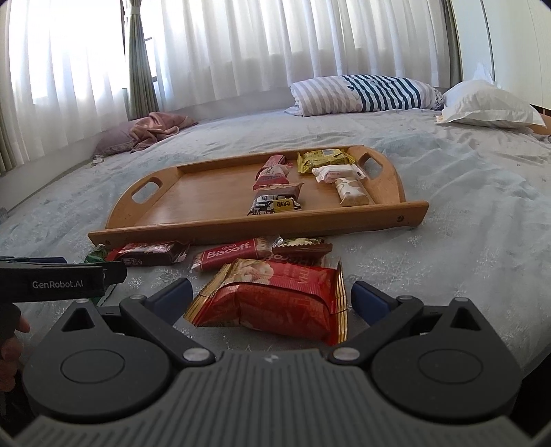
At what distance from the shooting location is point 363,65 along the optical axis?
145.6 cm

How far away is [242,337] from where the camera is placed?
14.4cm

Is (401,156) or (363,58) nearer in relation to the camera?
(401,156)

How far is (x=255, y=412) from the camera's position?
0.039 meters

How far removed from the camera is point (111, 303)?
18.1 cm

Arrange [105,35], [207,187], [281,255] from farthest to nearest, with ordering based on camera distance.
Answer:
1. [105,35]
2. [207,187]
3. [281,255]

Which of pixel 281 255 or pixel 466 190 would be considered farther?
pixel 466 190

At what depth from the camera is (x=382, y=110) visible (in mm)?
1166

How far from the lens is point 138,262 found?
0.730 ft

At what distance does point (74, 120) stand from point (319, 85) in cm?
130.8

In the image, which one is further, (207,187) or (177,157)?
(177,157)

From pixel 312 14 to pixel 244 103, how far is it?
0.814 metres

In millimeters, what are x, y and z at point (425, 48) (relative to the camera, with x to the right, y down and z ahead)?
(1088, -1238, 1292)

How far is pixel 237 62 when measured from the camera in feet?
4.964

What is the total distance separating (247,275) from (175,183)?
34.4cm

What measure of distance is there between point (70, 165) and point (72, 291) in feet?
4.422

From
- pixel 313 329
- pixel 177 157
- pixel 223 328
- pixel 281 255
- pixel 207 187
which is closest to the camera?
pixel 313 329

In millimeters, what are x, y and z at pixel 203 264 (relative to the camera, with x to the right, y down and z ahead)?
(-57, 36, 200)

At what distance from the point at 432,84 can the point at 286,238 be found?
192.4 cm

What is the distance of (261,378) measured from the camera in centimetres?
4.9

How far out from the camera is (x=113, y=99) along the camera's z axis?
123.7cm

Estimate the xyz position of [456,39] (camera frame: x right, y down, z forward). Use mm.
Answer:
(1308, -1293, 1122)

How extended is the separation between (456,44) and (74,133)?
248.4cm
